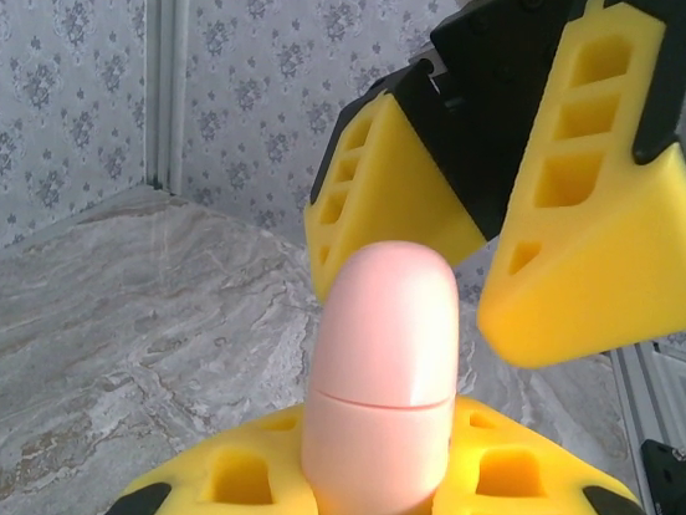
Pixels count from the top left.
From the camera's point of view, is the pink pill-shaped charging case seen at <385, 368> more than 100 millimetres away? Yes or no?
No
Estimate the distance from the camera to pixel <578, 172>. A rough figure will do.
74 millimetres
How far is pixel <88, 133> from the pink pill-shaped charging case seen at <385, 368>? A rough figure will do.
700 millimetres
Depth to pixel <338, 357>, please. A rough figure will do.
62 millimetres
